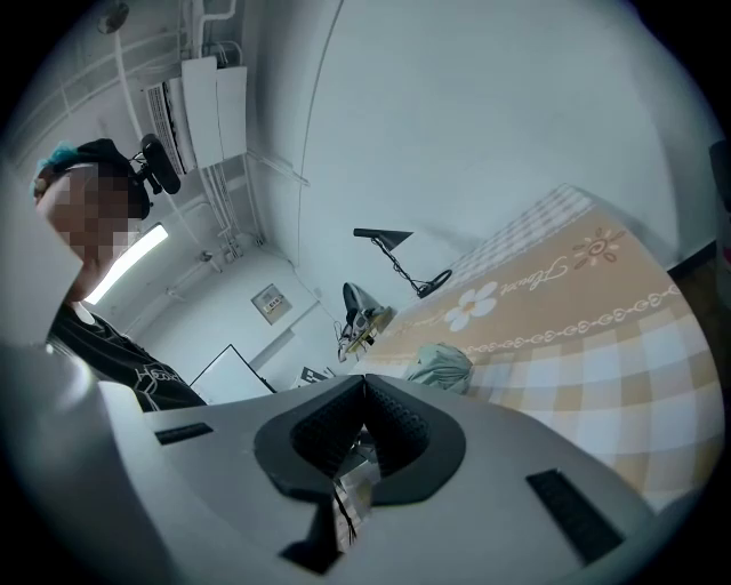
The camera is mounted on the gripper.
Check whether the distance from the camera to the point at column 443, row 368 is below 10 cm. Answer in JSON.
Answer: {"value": false}
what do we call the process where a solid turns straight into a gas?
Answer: sublimation
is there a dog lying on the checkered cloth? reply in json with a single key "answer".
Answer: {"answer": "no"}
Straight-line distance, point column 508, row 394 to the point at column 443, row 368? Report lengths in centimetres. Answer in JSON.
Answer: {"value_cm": 9.2}
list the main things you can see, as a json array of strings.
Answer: ["gripper", "person", "desk lamp", "tablecloth", "crumpled pale green item", "ceiling light", "pipes", "picture on the wall"]
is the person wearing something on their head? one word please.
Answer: yes
